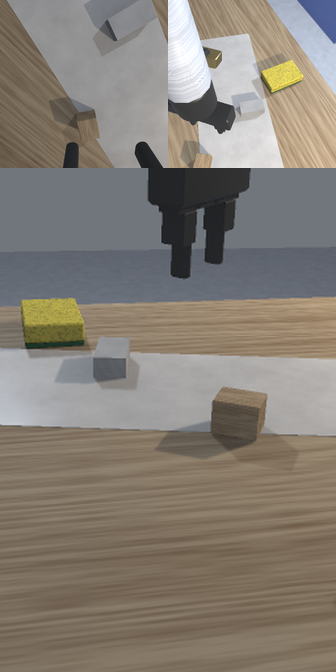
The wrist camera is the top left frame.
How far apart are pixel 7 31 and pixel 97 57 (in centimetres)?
16.6

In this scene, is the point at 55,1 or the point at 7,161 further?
the point at 7,161

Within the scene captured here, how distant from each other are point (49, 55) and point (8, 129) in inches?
7.35

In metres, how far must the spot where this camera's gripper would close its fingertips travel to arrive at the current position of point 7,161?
0.297

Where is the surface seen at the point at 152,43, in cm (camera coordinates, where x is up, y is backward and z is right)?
(7.5, -24.1, 12.7)

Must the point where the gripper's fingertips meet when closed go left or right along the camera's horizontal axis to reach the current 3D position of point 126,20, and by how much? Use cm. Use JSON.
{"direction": "right", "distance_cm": 4.6}

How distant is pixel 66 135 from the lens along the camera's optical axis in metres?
0.292

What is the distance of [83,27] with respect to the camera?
23.1 centimetres

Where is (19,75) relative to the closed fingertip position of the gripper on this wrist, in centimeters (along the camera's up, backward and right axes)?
(7.9, -12.8, -14.6)

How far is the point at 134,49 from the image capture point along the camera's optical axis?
243 millimetres

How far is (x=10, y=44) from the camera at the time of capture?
0.777ft

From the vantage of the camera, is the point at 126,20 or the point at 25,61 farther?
the point at 25,61

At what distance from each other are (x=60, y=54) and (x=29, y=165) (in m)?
0.272

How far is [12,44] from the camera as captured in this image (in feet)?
0.777

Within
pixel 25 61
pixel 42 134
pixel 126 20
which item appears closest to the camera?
pixel 126 20

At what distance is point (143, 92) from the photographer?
0.876 ft

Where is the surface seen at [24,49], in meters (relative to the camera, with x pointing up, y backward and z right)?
(0.064, -0.239, -0.110)

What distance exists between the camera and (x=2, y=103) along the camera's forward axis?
267 mm

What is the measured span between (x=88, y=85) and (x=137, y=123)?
0.455ft

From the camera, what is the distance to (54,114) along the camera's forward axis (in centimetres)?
27.7

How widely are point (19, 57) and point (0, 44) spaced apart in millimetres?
39

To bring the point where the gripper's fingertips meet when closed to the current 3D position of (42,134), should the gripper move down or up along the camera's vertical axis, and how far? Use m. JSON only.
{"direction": "down", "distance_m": 0.051}

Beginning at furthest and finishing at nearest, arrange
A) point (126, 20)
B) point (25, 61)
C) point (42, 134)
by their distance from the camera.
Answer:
point (42, 134) → point (25, 61) → point (126, 20)

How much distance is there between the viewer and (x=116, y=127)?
288 mm

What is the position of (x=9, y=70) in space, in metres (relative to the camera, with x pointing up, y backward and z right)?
(0.026, -0.249, -0.142)

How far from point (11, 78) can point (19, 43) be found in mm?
69
